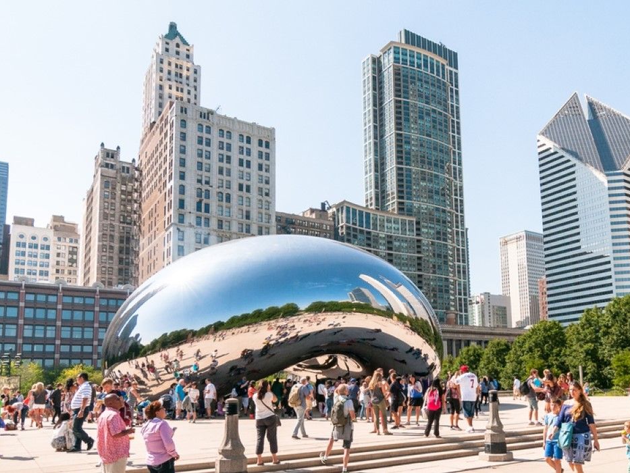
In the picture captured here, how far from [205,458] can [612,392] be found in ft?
156

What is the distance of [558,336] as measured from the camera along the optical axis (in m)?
78.4

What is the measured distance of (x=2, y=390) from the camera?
25990 mm

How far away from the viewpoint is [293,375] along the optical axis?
88.4ft

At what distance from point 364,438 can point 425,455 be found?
6.74 feet

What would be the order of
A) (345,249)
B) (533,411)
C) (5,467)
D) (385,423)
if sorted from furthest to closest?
1. (345,249)
2. (533,411)
3. (385,423)
4. (5,467)

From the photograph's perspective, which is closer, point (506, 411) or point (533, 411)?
point (533, 411)

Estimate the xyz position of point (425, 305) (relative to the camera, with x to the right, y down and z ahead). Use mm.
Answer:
(4544, 2819, 27093)

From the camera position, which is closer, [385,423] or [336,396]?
[336,396]

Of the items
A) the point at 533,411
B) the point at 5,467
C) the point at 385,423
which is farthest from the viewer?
the point at 533,411

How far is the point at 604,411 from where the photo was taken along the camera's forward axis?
1086 inches

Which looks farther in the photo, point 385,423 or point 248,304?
point 248,304

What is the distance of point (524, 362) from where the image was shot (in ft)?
256

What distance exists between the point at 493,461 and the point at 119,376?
1292 cm

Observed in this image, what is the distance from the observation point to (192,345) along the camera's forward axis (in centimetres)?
2175

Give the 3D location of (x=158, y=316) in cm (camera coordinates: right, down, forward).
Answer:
(-522, 268, 2223)

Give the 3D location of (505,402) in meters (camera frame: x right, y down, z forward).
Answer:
(10.60, 9.24, 36.68)

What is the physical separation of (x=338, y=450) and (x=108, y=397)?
769 centimetres

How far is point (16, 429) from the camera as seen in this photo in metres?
21.9

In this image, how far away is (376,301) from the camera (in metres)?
24.5

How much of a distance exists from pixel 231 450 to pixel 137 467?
7.34 feet

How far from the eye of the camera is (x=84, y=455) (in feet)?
49.1

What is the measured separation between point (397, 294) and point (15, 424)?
13.9 m
